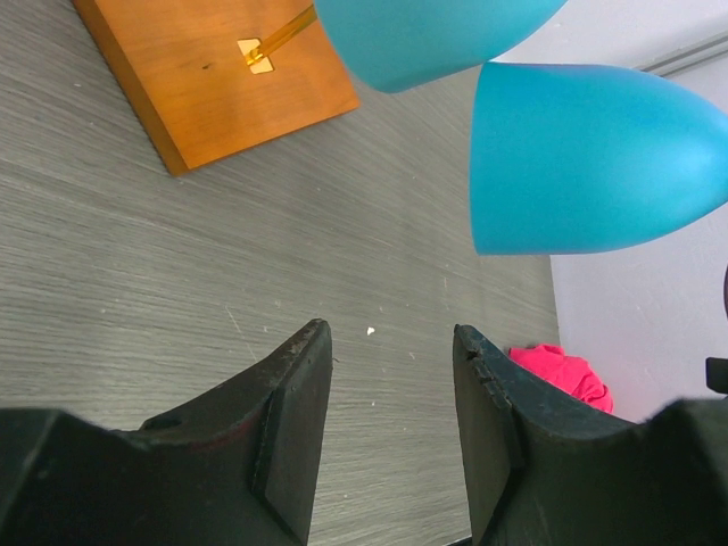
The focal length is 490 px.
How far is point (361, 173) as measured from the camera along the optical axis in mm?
476

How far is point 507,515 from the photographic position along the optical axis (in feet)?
0.243

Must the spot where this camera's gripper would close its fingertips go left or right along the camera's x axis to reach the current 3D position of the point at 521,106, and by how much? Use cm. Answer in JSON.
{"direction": "right", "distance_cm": 5.1}

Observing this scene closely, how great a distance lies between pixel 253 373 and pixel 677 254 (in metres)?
0.840

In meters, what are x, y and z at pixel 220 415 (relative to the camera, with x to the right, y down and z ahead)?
(-0.023, 0.023, 0.080)

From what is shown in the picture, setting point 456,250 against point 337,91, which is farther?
point 456,250

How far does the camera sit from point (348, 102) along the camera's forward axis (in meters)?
0.450

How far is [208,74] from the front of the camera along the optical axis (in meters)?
0.333

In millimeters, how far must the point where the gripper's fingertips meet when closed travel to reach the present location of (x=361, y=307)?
287

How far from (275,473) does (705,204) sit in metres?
0.182

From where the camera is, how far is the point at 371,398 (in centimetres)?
42.2

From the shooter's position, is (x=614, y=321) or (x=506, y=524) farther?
(x=614, y=321)

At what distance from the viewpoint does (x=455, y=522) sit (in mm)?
478

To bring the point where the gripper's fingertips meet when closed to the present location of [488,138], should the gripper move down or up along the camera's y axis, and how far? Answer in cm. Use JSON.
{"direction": "up", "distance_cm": 6.9}

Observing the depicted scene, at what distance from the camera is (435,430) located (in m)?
0.483

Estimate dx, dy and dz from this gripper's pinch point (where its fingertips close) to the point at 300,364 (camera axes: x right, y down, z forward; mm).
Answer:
(-22, 1, -40)

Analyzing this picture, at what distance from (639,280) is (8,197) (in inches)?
32.57

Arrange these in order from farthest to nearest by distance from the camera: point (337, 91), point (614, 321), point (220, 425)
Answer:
1. point (614, 321)
2. point (337, 91)
3. point (220, 425)

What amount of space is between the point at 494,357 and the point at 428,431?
0.390m

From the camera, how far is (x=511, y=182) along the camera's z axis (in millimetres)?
182

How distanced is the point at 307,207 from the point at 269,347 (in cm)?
12.3

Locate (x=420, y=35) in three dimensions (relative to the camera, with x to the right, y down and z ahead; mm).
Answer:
(21, -87, 179)

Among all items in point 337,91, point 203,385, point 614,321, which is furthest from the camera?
point 614,321

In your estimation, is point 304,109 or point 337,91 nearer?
point 304,109

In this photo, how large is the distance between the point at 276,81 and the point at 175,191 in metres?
0.126

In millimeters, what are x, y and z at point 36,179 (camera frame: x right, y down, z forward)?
(-165, -48, 260)

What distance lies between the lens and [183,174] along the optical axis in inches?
12.81
